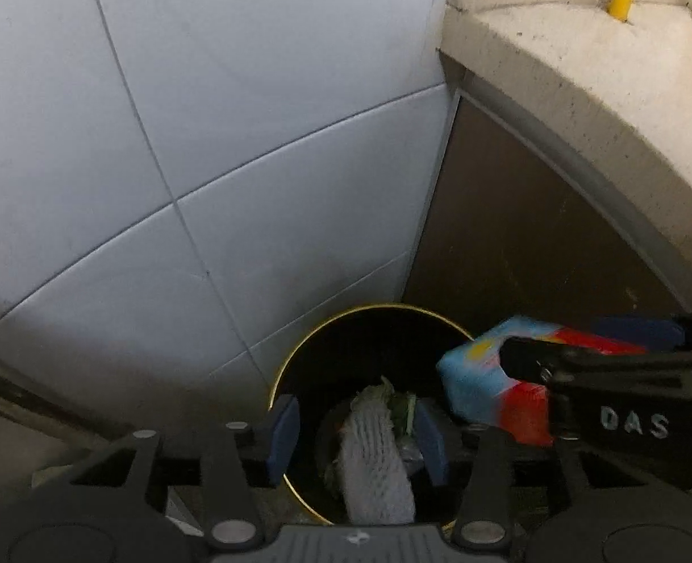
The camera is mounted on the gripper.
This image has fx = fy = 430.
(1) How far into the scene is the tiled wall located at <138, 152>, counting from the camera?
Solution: Around 7.7 inches
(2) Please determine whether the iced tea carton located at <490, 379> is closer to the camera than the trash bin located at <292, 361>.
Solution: Yep
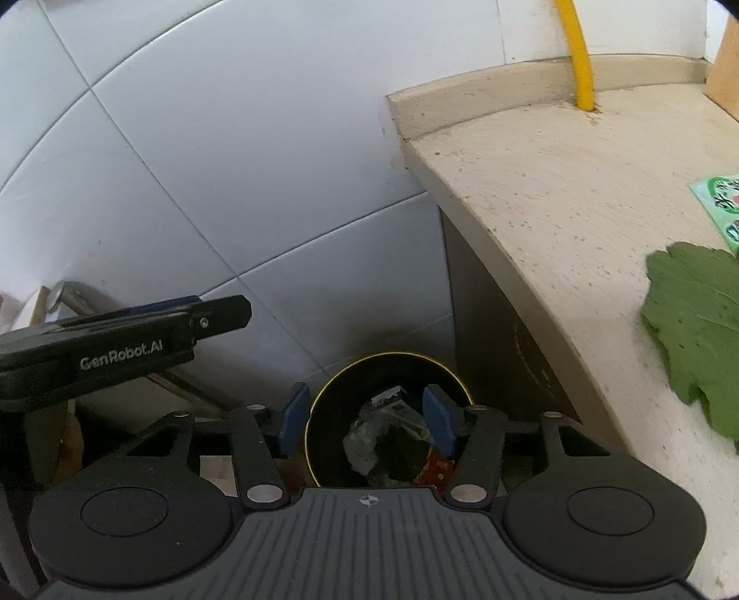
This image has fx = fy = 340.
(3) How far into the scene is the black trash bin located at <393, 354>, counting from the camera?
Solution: Around 18.8 inches
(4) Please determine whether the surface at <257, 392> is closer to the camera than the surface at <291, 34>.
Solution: Nope
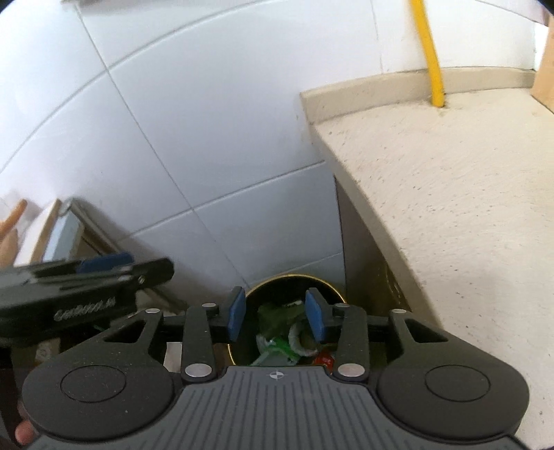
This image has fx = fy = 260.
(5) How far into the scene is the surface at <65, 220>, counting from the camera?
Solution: Around 10.8 inches
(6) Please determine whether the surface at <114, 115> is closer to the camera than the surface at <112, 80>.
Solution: Nope
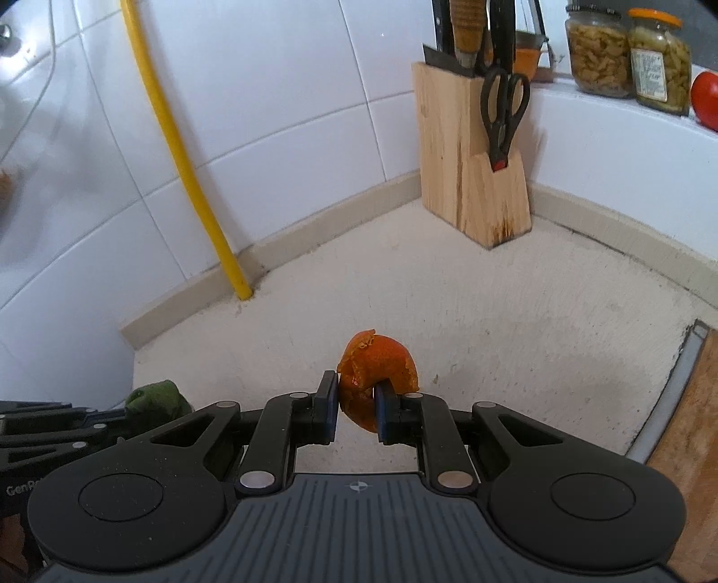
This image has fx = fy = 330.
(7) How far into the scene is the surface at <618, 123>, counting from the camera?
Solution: Around 9.3 inches
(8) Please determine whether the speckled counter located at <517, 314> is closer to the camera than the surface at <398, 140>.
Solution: Yep
